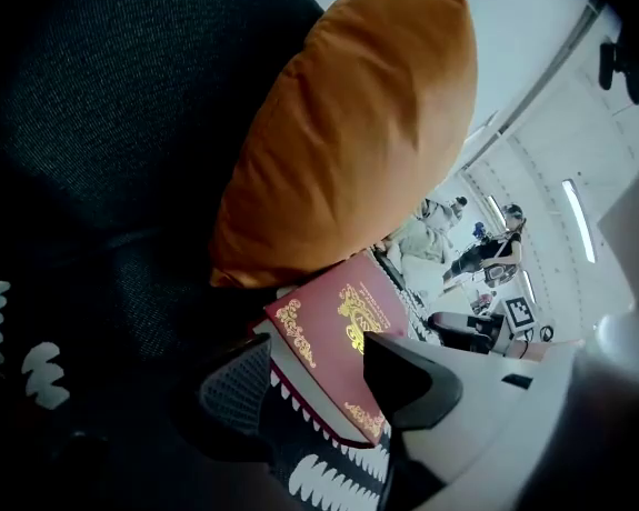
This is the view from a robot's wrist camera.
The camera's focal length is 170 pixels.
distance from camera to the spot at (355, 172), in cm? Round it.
Estimated at 10cm.
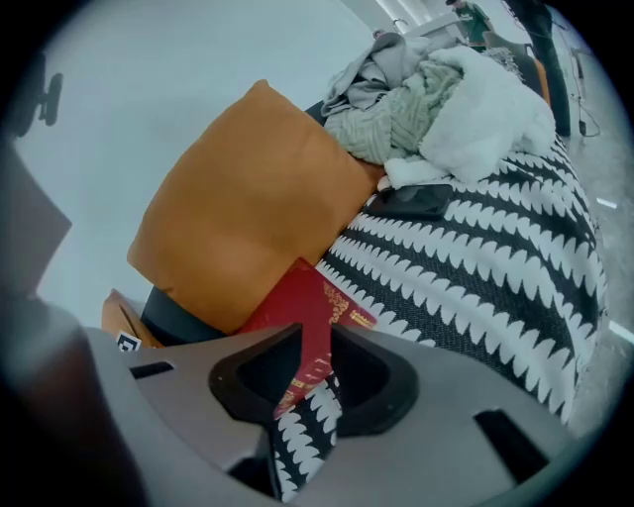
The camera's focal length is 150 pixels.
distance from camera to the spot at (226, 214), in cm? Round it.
Estimated at 22cm.
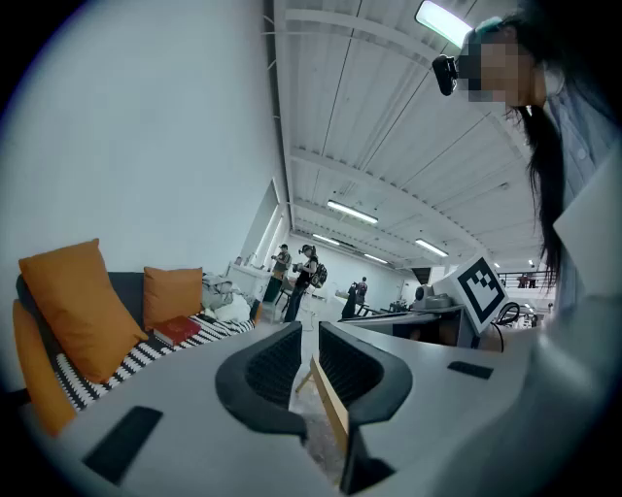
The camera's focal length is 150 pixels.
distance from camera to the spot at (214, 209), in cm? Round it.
Estimated at 122cm.
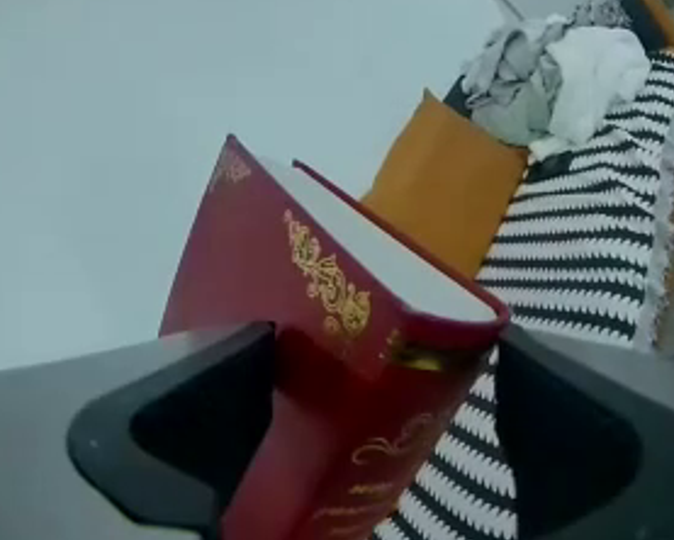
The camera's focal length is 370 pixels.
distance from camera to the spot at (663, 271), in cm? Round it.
Estimated at 53cm.
